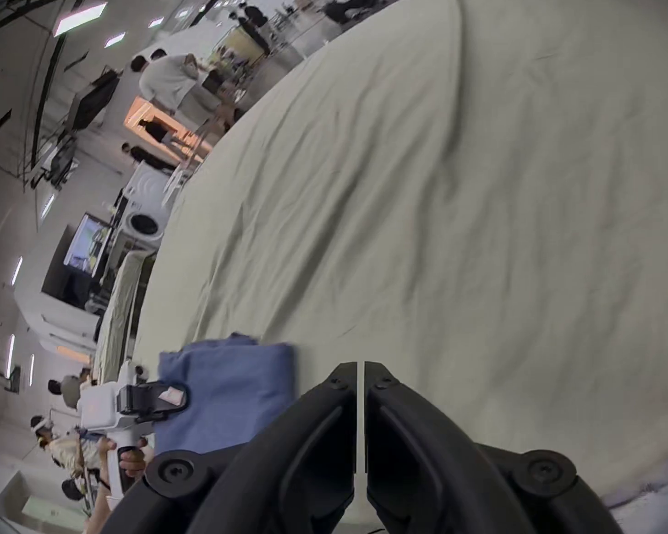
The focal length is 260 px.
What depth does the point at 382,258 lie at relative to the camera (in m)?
0.223

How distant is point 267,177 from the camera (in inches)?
17.71

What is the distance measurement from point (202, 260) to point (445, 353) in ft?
1.698

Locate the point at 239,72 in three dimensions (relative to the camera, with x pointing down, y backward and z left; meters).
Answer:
(-4.231, -4.472, 2.188)

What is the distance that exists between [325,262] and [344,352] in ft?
0.311

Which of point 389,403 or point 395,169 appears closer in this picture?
point 389,403

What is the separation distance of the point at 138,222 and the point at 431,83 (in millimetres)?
3094

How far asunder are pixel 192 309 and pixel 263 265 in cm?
25.1

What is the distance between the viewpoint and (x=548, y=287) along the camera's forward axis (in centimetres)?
12.9

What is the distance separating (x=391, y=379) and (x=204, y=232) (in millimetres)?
612

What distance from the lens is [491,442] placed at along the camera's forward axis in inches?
4.61

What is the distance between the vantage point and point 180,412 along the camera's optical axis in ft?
0.905

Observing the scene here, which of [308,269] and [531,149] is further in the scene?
[308,269]

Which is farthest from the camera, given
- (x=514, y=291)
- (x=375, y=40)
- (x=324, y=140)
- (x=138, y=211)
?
(x=138, y=211)

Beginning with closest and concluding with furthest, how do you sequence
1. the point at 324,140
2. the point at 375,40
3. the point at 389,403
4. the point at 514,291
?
the point at 389,403 → the point at 514,291 → the point at 324,140 → the point at 375,40

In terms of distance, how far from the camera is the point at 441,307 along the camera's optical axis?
0.174 metres

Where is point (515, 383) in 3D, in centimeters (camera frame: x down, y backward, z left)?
(7.3, -12.3, -10.9)

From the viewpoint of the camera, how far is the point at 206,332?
0.393m

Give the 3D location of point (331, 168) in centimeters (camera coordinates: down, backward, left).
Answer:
(-12.8, -32.6, 0.4)

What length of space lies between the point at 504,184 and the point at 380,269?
0.417ft

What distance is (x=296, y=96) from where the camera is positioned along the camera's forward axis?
0.575 meters

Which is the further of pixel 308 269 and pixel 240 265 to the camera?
pixel 240 265

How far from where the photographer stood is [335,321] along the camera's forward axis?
233 millimetres
